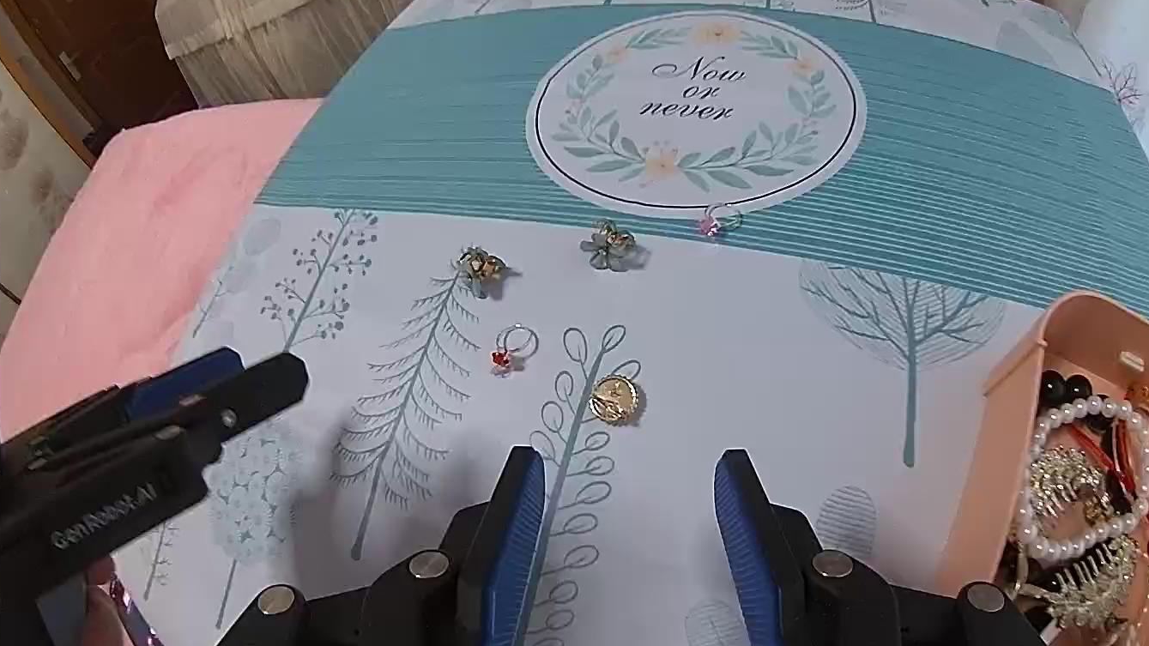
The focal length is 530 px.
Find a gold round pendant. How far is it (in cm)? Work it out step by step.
Pixel: (616, 399)
Edges: (593, 388), (640, 413)
Size in the image = √((640 - 593)² + (413 - 388)²) = 53 px
Real size ≈ 2.1 cm
Depth = focal length × real size / size in the image = 530 × 2.1 / 53 = 21.0 cm
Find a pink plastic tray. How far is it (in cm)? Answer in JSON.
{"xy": [1025, 366], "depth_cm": 14.2}
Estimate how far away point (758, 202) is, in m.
0.238
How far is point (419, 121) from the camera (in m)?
0.322
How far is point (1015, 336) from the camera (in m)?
0.184
